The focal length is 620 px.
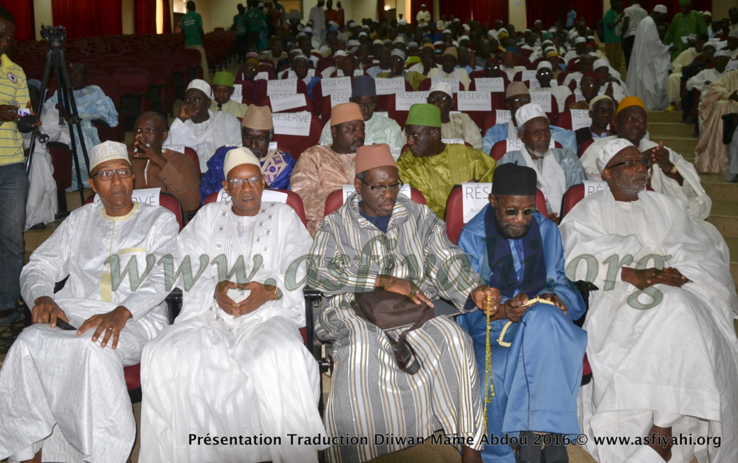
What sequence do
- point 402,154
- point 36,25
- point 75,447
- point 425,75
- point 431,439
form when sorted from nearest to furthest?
point 75,447 < point 431,439 < point 402,154 < point 425,75 < point 36,25

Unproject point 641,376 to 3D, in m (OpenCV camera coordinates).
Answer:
(1.19, 0.64, 2.74)

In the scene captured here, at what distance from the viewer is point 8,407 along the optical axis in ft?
8.37

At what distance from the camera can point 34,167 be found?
505 centimetres

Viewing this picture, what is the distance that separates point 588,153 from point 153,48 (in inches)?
478

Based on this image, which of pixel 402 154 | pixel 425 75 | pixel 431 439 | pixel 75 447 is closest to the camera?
pixel 75 447

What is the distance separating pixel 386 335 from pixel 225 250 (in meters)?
0.90

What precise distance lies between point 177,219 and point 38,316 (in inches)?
33.8

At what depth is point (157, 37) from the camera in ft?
60.6

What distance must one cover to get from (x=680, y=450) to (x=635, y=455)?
0.81m

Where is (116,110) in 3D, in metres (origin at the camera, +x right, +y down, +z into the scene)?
(-2.80, -1.34, 6.92)

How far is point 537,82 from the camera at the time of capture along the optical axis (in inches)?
364

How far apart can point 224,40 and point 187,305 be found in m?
15.4

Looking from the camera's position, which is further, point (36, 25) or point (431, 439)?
point (36, 25)

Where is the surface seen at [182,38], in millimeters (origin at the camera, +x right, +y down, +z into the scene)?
(-5203, -5371, 17422)

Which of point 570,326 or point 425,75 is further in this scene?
point 425,75

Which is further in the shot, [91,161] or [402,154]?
[402,154]

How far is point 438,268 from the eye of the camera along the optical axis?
2912 millimetres

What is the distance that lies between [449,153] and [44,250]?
252 cm

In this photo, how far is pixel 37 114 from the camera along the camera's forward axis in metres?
4.61

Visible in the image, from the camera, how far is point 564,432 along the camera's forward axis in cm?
255

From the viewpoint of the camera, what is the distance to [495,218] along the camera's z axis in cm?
300

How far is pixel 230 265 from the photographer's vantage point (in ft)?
9.81
